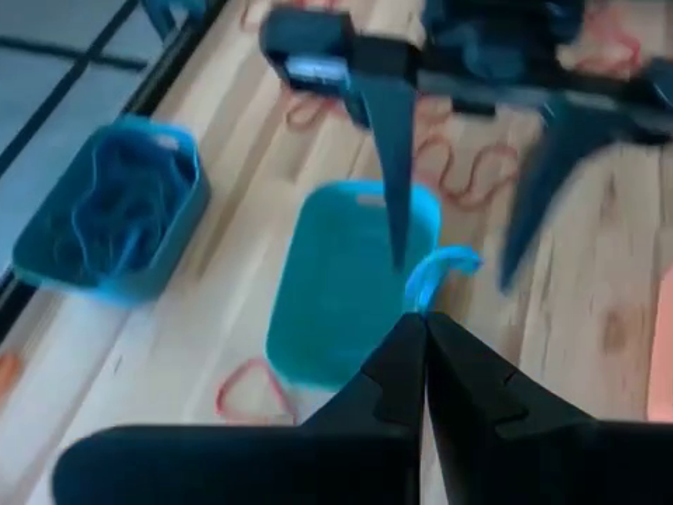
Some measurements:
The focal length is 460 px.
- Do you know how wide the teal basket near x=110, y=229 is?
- Approx. 11.3 centimeters.
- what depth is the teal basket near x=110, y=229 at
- Approx. 38.3 centimeters.
